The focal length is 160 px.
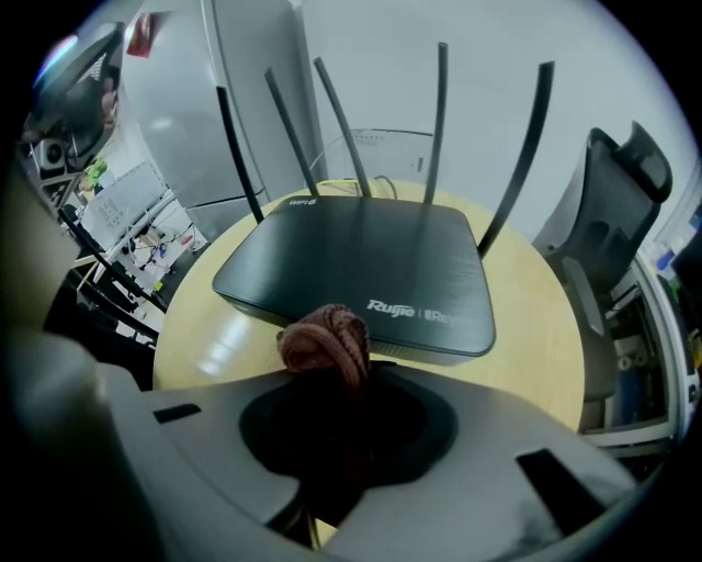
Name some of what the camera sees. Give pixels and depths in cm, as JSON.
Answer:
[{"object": "router", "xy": [362, 269], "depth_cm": 12.6}, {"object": "cloth", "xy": [326, 338], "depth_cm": 8.7}]

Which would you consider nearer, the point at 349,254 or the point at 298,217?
the point at 349,254

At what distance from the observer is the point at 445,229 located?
5.89 inches

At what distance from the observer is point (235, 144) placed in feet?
0.437

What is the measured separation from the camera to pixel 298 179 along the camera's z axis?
65.3 cm

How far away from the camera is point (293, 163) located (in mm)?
587

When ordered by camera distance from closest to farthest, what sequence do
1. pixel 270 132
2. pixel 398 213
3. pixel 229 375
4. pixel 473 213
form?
pixel 229 375
pixel 398 213
pixel 473 213
pixel 270 132

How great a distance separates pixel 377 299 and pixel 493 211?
652 mm

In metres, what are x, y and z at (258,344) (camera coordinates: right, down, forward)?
(-0.087, 0.062, 0.135)

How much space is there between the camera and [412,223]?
15.8 cm

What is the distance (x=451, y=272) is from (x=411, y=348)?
0.068 meters

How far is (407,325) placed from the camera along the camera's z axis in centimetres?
9.7

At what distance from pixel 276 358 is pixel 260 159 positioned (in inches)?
22.46

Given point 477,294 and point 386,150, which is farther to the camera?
point 386,150

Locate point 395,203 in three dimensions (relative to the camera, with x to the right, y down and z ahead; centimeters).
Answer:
(5.1, -8.8, 18.3)

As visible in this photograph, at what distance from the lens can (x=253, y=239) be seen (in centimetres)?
16.2

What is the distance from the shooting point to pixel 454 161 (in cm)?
40.9

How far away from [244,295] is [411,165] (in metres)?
0.583
